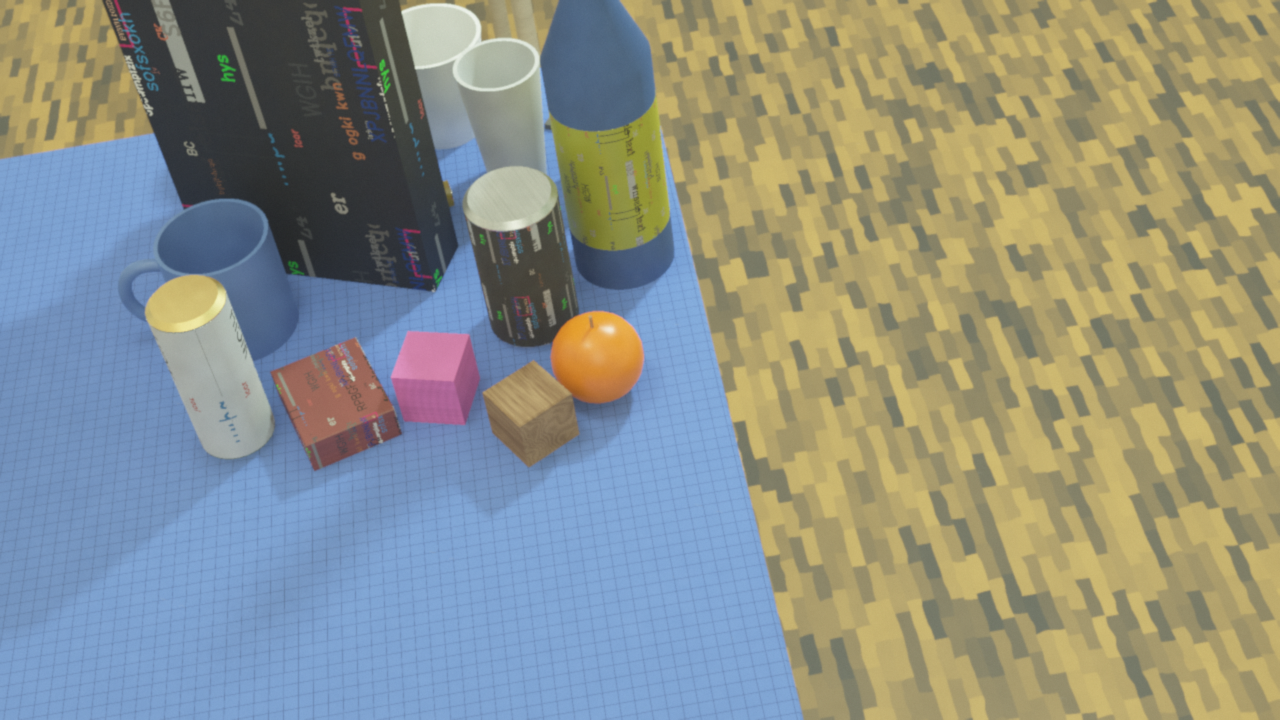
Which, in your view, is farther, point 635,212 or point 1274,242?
point 1274,242

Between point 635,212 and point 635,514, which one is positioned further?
point 635,212

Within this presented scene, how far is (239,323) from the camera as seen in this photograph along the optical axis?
1228 mm

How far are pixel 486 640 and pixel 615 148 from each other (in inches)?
13.67

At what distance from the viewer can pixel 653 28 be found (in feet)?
9.58

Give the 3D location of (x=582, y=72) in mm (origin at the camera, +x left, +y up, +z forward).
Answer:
(38, 190, 1132)

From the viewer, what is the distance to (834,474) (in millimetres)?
2202

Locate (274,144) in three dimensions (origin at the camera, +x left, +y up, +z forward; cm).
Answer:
(26.0, 15.4, 121.7)

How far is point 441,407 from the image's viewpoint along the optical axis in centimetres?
118.1

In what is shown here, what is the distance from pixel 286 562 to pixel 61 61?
2.18 m

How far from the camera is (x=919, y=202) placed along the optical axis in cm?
254.5

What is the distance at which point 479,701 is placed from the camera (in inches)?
40.65

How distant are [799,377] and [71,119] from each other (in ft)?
4.57

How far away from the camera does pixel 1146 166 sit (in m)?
2.55

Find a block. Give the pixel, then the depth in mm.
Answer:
(531,413), 1132 mm

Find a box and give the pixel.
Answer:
(336,403)

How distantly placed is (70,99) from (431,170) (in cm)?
192.2

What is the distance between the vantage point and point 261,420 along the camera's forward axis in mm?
1180
